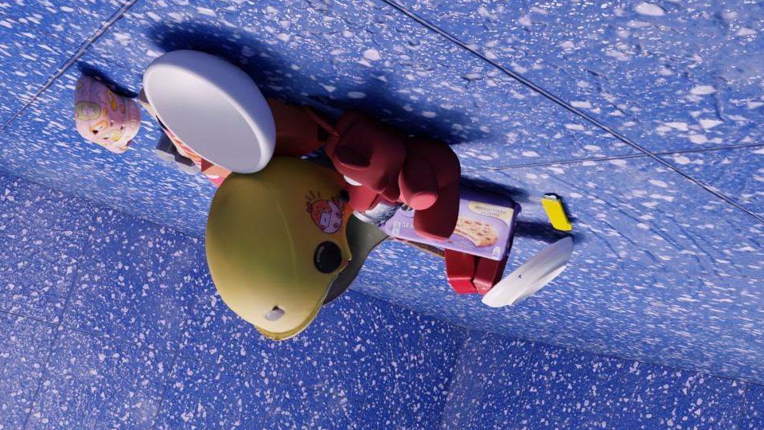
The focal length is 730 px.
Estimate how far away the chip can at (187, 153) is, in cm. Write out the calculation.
Edges: (162, 128), (229, 174)
Physical span parallel to the image plane ≈ 12.3 cm
Span in pixels = √((229 - 162)² + (174 - 128)²) = 81 px
Distance = focal length × physical span / span in pixels = 730 × 12.3 / 81 = 110.9 cm
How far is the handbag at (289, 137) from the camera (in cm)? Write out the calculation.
Edges: (201, 170), (330, 127)
Physical span parallel to the image plane ≈ 18.5 cm
Span in pixels = √((330 - 201)² + (170 - 127)²) = 136 px
Distance = focal length × physical span / span in pixels = 730 × 18.5 / 136 = 99.3 cm
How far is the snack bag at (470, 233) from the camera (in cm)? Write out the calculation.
Edges: (380, 226), (508, 253)
Physical span parallel to the image plane ≈ 19.5 cm
Span in pixels = √((508 - 380)² + (253 - 226)²) = 131 px
Distance = focal length × physical span / span in pixels = 730 × 19.5 / 131 = 108.7 cm
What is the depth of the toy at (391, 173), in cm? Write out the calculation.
Edges: (306, 111), (460, 168)
Physical span parallel to the image plane ≈ 19.9 cm
Span in pixels = √((460 - 306)² + (168 - 111)²) = 164 px
Distance = focal length × physical span / span in pixels = 730 × 19.9 / 164 = 88.6 cm
